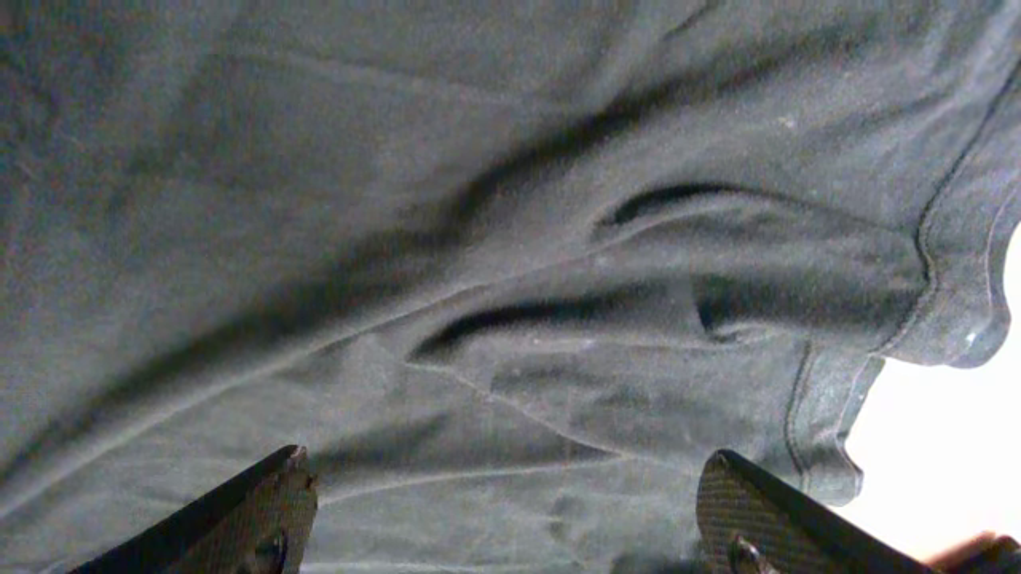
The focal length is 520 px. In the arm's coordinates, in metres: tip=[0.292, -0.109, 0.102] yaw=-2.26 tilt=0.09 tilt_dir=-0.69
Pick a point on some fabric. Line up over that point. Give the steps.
Fabric: pixel (519, 249)
Going straight down, the gripper lands at: (507, 283)
Error right in the image ~ 0.004 m
Error up in the image ~ 0.014 m
Image right, in the arm's axes = (cos(yaw), sin(yaw)) = (cos(-2.26), sin(-2.26)) = (-0.636, -0.772)
Image up, in the arm's axes = (-sin(yaw), cos(yaw)) = (0.772, -0.636)
Move = error right * image right + error up * image up = 0.004 * (-0.636, -0.772) + 0.014 * (0.772, -0.636) = (0.008, -0.012) m
New position = tip + move = (0.292, -0.109) + (0.008, -0.012) = (0.300, -0.121) m
Distance to move = sqrt(0.008**2 + (-0.012)**2) = 0.014 m
Lined up already (within 0.02 m)? 0.014 < 0.02, so yes
